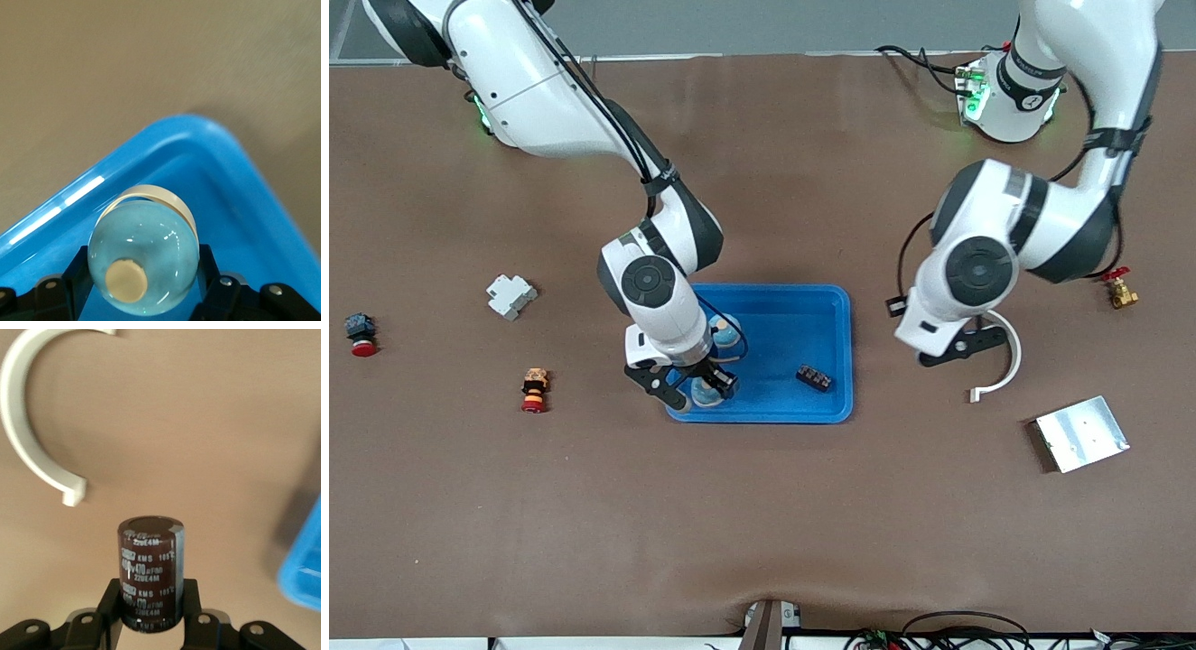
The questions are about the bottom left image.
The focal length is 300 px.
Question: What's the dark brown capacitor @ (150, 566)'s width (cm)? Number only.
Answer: 2.8

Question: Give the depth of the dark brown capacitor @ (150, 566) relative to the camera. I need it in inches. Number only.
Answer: 4.8

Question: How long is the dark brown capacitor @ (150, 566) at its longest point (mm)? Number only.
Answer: 51

